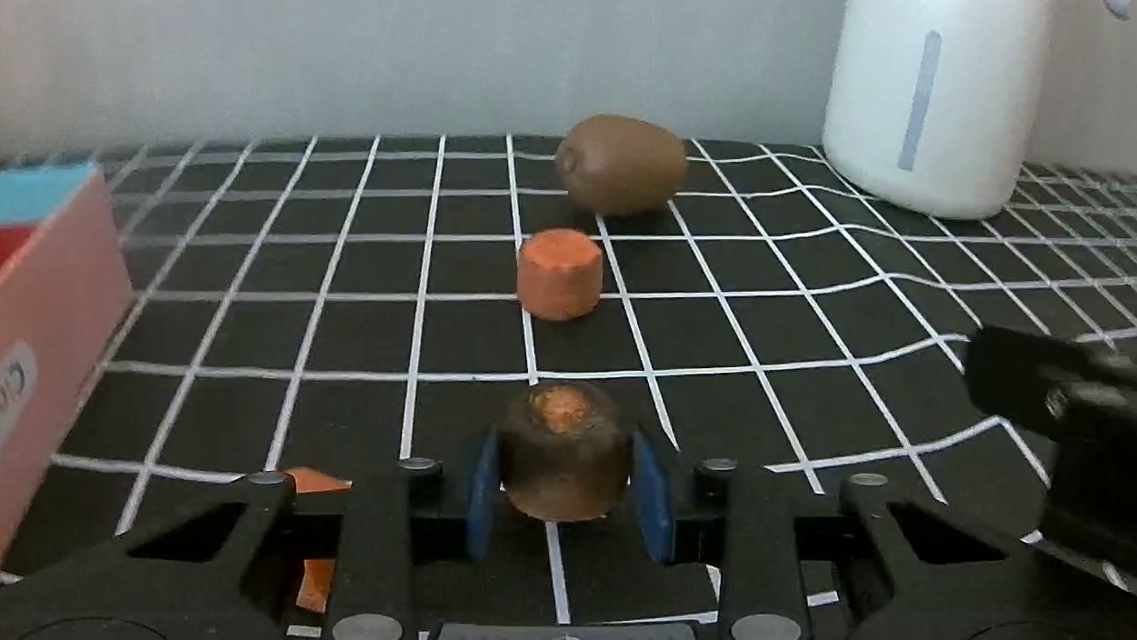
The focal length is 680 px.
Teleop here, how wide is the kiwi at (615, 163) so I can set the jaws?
About 0.058 metres.
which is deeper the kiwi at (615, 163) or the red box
The kiwi.
